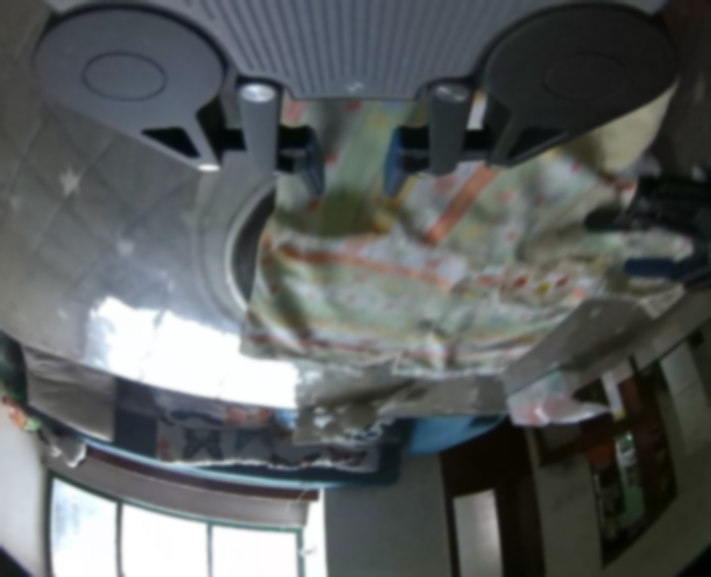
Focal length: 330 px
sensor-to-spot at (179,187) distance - 0.183 m
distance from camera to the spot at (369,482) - 1.563 m
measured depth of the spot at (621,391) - 2.865 m
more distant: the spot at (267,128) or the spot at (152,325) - the spot at (152,325)
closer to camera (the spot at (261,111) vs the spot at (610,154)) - the spot at (261,111)
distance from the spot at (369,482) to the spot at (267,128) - 1.930 m
